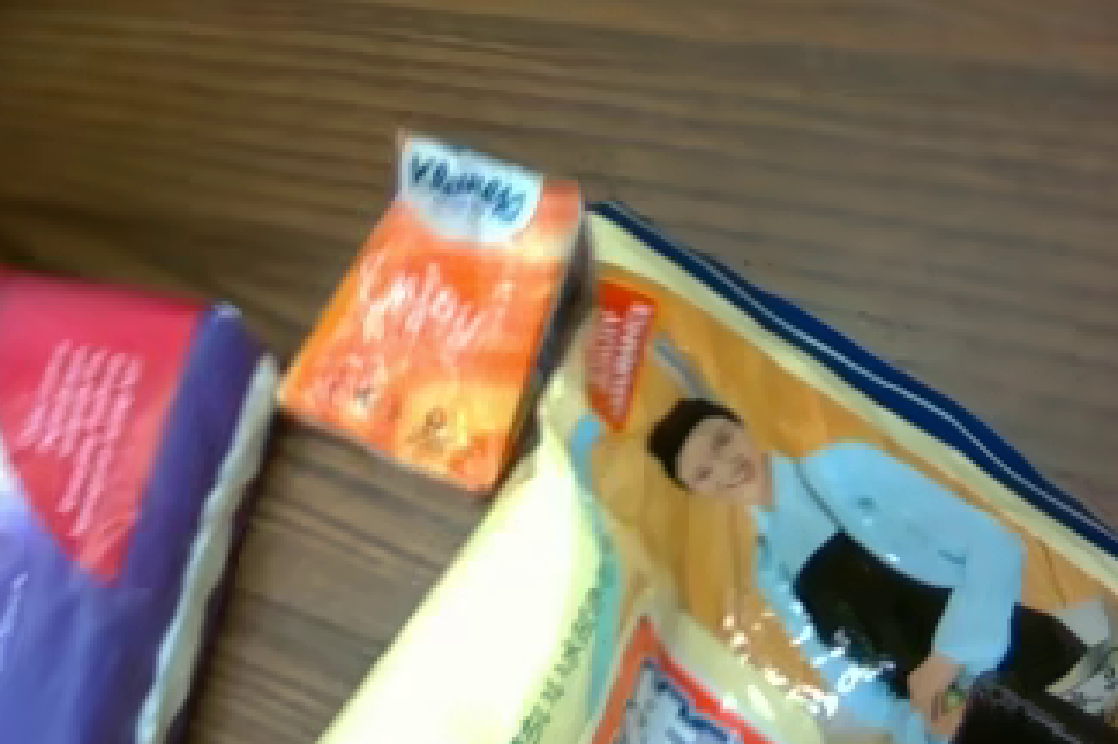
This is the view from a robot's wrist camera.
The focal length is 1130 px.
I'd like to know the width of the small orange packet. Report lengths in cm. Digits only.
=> 4.7
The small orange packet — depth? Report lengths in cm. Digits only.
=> 25.3
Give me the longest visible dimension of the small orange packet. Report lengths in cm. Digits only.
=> 7.0
